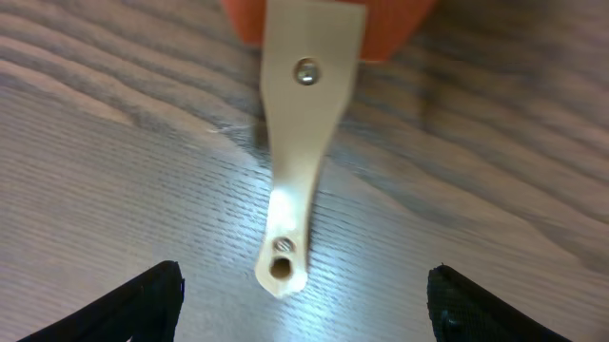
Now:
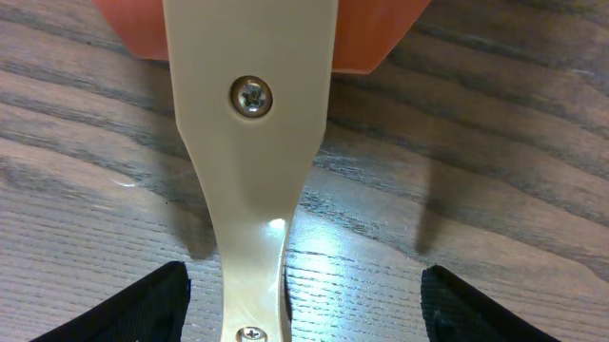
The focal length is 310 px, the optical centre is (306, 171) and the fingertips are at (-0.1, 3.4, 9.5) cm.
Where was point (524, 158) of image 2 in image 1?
[484, 133]
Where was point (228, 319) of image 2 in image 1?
[269, 233]
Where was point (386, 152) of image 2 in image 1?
[389, 123]
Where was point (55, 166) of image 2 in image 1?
[168, 115]
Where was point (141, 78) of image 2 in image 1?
[236, 61]
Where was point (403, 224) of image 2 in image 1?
[398, 178]
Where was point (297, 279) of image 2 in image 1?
[318, 215]
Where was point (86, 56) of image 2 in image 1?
[206, 45]
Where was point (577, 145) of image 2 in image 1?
[522, 128]
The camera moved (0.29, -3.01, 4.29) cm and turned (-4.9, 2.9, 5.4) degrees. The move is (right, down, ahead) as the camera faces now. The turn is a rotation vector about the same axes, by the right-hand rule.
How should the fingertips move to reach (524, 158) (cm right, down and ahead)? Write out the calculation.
Same point in image 1: (484, 133)
Lens distortion: small
Without the rotation = (484, 133) rotated by (4.9, -2.9, -5.4) degrees = (461, 91)
Parallax in y = 91 - 158 = -67 px
Pixels from centre = 91 - 171 = -80 px
Depth = (focal length · move down - pixels from centre · move ahead) / parallax = (310 · (-3.01) - (-80) · 4.29) / (-67) = (-933.1 - (-343.2)) / (-67) = -589.9 / (-67) = 8.8 cm
Right of the camera = (x - centre x) · depth / focal length = (524 - 306) · 8.8 / 310 = 6.2 cm
Down from the camera = (y - centre y) · depth / focal length = (158 - 171) · 8.8 / 310 = -0.4 cm
Offset = (right, down, depth) - fingertips = (6.2, -0.4, 8.8) - (-0.1, 3.4, 9.5) = (6.3, -3.8, -0.7) cm
Would closing now pinch that exact spot? no
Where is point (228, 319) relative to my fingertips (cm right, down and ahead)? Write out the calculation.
Same point in image 1: (269, 233)
Lens distortion: small
Without the rotation = (269, 233) rotated by (4.9, -2.9, -5.4) degrees = (258, 210)
Parallax in y = 210 - 319 = -109 px
Pixels from centre = 210 - 171 = 39 px
Depth = (focal length · move down - pixels from centre · move ahead) / parallax = (310 · (-3.01) - 39 · 4.29) / (-109) = (-933.1 - 167.31) / (-109) = -1100.41 / (-109) = 10.1 cm
Right of the camera = (x - centre x) · depth / focal length = (228 - 306) · 10.1 / 310 = -2.5 cm
Down from the camera = (y - centre y) · depth / focal length = (319 - 171) · 10.1 / 310 = 4.8 cm
Offset = (right, down, depth) - fingertips = (-2.5, 4.8, 10.1) - (-0.1, 3.4, 9.5) = (-2.4, 1.4, 0.6) cm
Would closing now pinch that exact spot? maybe
